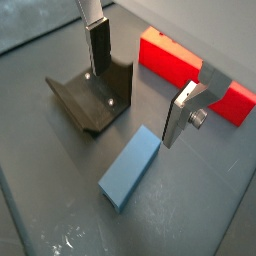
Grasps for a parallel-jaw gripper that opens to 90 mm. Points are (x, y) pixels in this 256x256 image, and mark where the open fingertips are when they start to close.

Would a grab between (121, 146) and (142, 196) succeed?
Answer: Yes

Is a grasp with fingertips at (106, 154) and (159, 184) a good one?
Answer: Yes

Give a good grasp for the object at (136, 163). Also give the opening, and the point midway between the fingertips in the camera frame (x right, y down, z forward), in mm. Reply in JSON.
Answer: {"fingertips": [[116, 153], [147, 184]], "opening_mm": 60, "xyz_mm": [10, 46, 237]}

